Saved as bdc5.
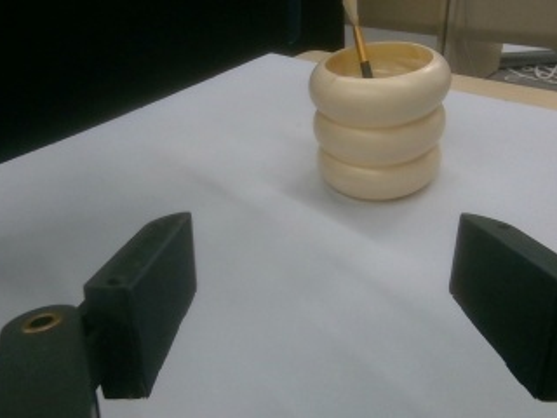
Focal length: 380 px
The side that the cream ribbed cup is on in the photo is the right.
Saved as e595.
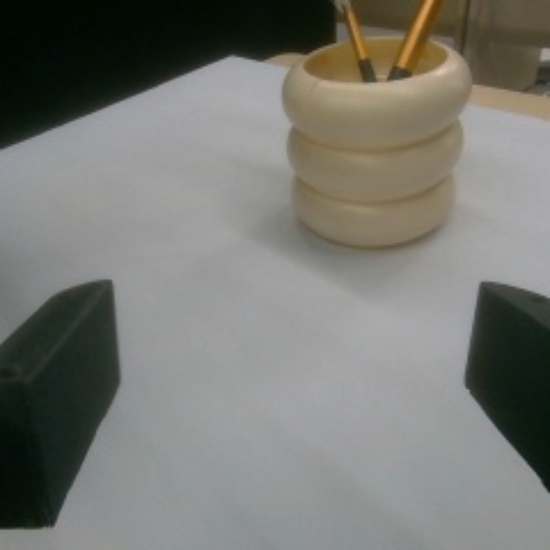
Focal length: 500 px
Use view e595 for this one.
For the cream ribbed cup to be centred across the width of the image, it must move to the left.
